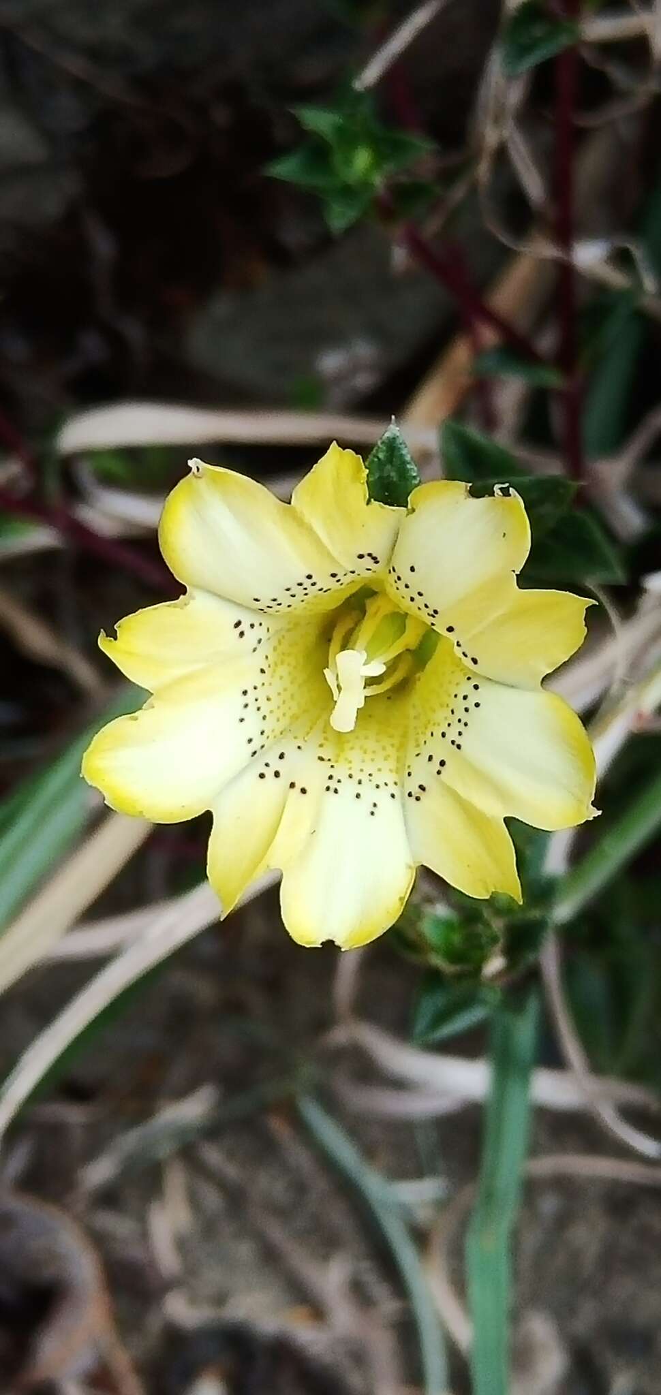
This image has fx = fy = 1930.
Query: For a two-finger grasp, how wide is the flower petal located at x=351, y=837? (Unit: m)
Result: 0.007 m
